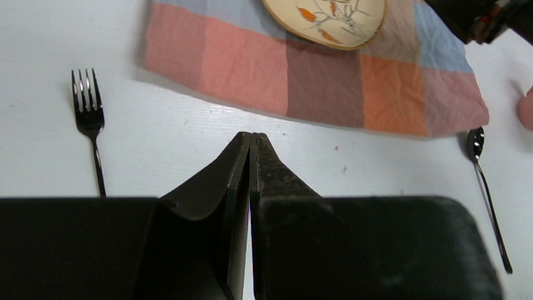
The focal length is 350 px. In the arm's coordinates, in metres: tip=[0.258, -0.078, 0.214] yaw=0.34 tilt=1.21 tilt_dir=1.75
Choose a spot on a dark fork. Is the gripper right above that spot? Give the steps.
Dark fork: pixel (89, 115)
Spot straight below the gripper: (174, 176)
Gap right in the picture ≈ -0.080 m
Gap up in the picture ≈ 0.052 m
Picture right, in the arm's axes = (cos(yaw), sin(yaw)) = (cos(0.34), sin(0.34)) = (0.943, 0.333)
Picture up, in the arm's axes = (-sin(yaw), cos(yaw)) = (-0.333, 0.943)
Move = gap right · picture right + gap up · picture up = -0.080 · (0.943, 0.333) + 0.052 · (-0.333, 0.943) = (-0.093, 0.022) m
Goal = tip + move = (0.258, -0.078) + (-0.093, 0.022) = (0.165, -0.056) m
Length of the move = √((-0.093)² + 0.022²) = 0.096 m
Lined up (within 0.02 m)? 0.096 ≥ 0.02, so no
